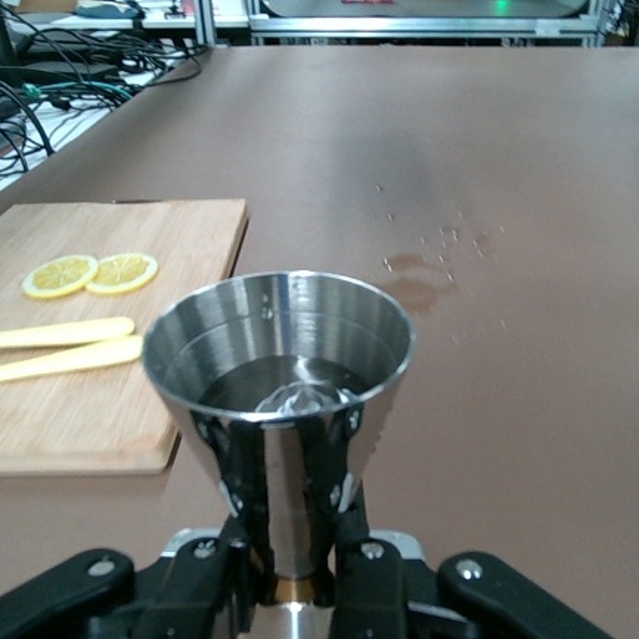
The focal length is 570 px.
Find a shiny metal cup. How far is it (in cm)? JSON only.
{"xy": [276, 369], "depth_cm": 12.7}
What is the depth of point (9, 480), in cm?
30.7
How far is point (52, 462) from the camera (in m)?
0.304
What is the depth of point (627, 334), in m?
0.416
